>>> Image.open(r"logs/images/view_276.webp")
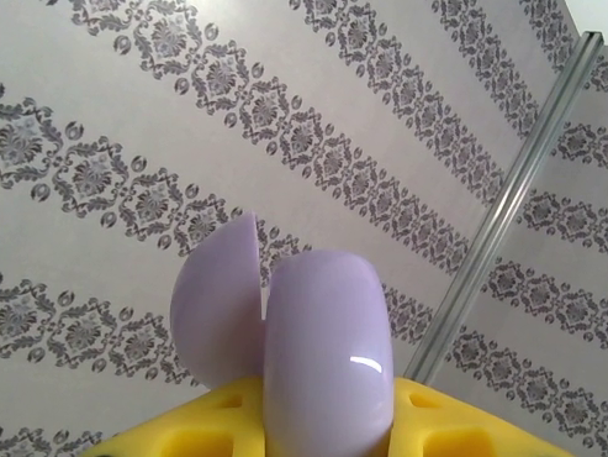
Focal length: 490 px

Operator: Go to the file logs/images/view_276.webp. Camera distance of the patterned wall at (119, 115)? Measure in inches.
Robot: 16.2 inches
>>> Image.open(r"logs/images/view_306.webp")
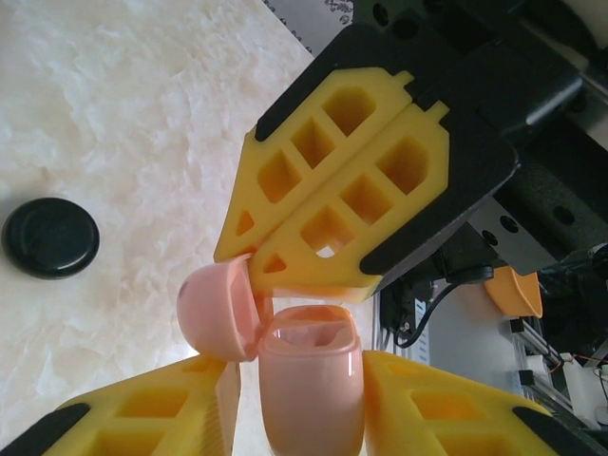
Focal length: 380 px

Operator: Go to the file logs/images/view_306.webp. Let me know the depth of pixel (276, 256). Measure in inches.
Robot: 3.6 inches
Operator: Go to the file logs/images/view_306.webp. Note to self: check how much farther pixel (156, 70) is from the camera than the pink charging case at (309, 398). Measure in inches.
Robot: 10.4 inches
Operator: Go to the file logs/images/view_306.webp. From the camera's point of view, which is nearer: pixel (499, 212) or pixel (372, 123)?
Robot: Pixel (372, 123)
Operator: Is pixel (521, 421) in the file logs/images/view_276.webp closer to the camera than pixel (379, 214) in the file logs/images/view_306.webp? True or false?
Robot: False
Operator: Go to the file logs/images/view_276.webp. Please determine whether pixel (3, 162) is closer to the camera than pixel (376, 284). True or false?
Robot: False
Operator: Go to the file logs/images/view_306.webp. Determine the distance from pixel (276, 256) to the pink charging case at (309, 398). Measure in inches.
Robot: 1.4 inches
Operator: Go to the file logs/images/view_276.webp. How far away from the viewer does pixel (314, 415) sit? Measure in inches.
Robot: 2.6 inches
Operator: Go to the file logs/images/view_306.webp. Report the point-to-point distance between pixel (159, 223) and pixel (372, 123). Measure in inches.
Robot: 9.3 inches
